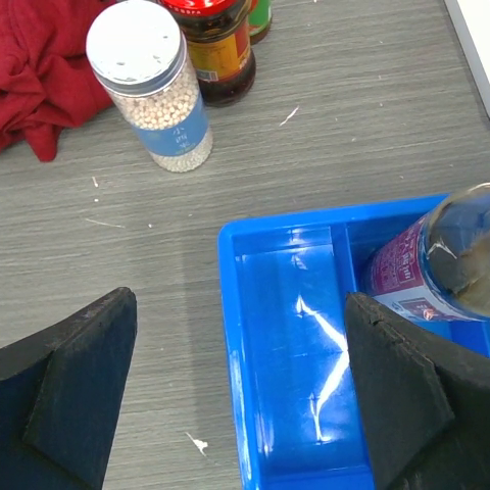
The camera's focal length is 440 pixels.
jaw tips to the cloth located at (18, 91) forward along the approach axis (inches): 9.4
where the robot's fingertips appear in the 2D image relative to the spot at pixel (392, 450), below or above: above
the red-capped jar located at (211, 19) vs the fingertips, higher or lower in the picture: higher
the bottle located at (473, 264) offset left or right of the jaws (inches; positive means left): -3.9
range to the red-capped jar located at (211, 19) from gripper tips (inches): 8.7
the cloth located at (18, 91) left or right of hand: left
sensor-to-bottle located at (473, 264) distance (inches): 7.3
